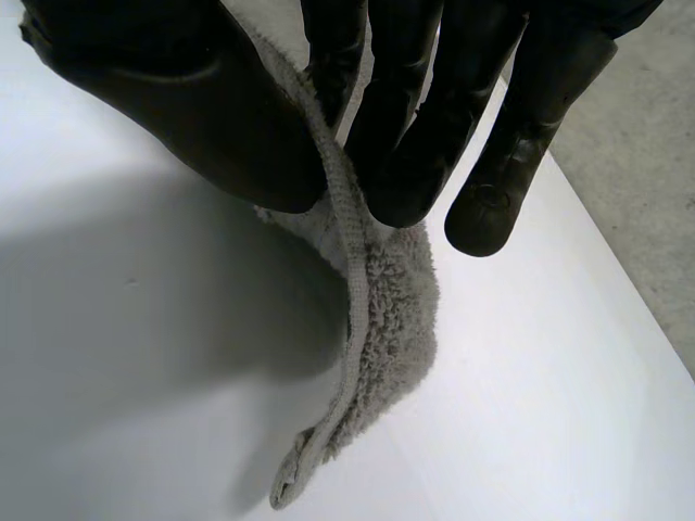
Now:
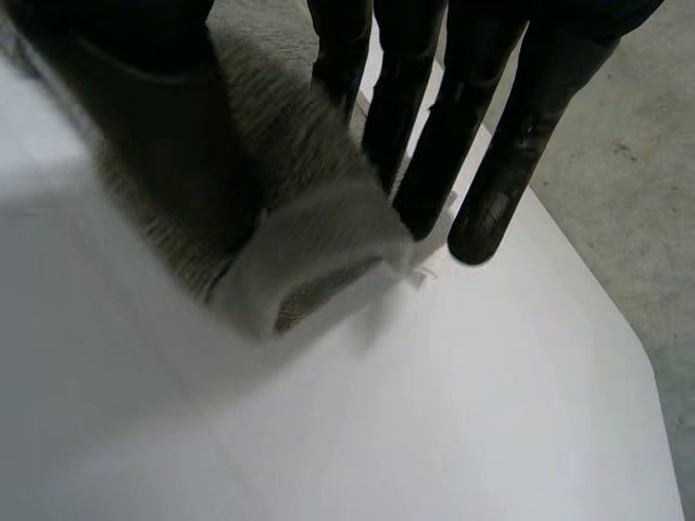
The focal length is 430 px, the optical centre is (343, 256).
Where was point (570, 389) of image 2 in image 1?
[620, 426]
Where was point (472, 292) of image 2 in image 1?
[544, 338]
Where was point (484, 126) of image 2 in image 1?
[560, 169]
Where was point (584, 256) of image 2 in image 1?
[647, 299]
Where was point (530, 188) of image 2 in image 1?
[599, 230]
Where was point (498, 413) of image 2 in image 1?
[559, 439]
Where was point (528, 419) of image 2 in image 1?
[582, 447]
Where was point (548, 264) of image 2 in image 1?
[610, 309]
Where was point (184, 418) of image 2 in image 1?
[376, 421]
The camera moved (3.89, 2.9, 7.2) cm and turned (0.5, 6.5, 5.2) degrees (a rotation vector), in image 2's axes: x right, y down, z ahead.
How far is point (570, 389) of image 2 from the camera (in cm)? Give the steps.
In image 1: (620, 426)
Lens distortion: small
Corrected for the turn = (620, 426) rotated by (-0.5, -6.5, -5.2) degrees = (569, 397)
Disparity in y = 397 - 389 = 8 px, too small to triangulate
Depth by eye ≈ 28.0 cm
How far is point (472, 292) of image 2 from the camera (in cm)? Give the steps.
In image 1: (544, 338)
Lens distortion: small
Corrected for the turn = (544, 338) rotated by (-0.5, -6.5, -5.2) degrees = (494, 322)
Disparity in y = 322 - 292 = 30 px
Pixels from centre = 322 - 256 = 66 px
Depth = (focal length * move down - pixels from centre * move ahead) / disparity = (430 * 2.9 - 66 * 7.2) / 30 = (1247 - 475.2) / 30 = 771.8 / 30 = 25.7 cm
